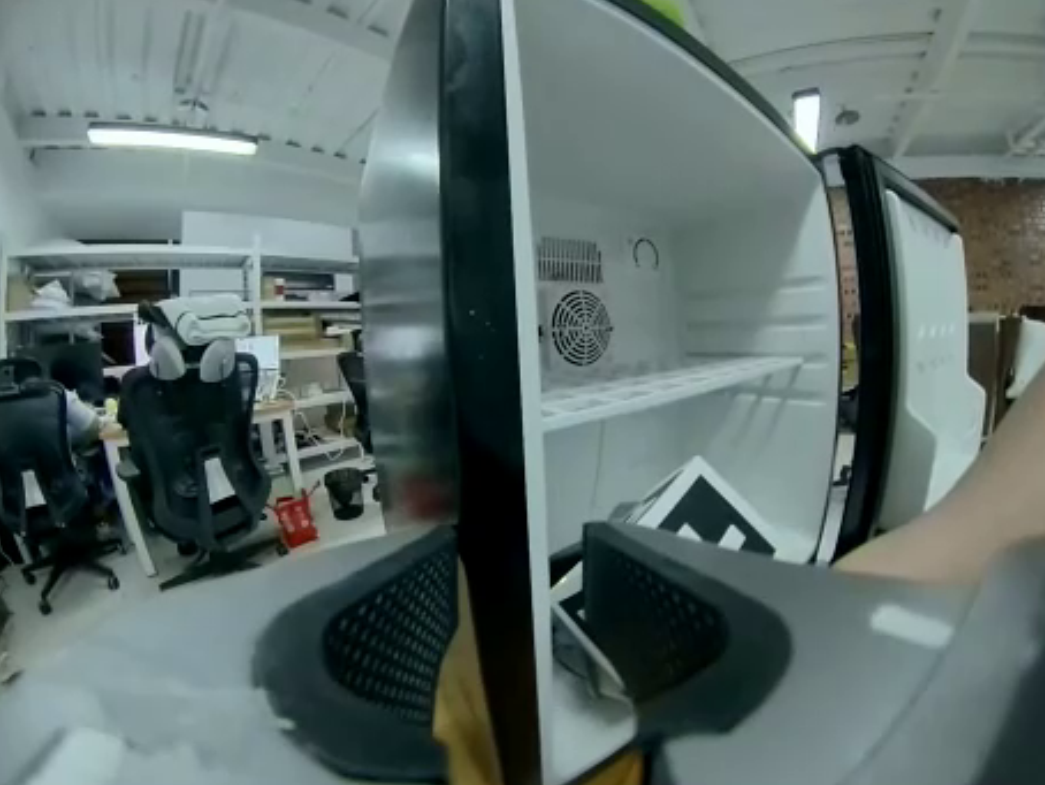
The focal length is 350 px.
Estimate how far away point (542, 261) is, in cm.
35.4
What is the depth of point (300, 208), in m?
3.123
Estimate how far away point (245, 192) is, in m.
2.741
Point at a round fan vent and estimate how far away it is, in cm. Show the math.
Pixel: (576, 325)
Endpoints: (581, 291), (581, 367)
Size in pixels = 367 - 291 = 76 px
Actual size ~ 8.2 cm
Depth = focal length * actual size / size in pixels = 350 * 8.2 / 76 = 37.8 cm
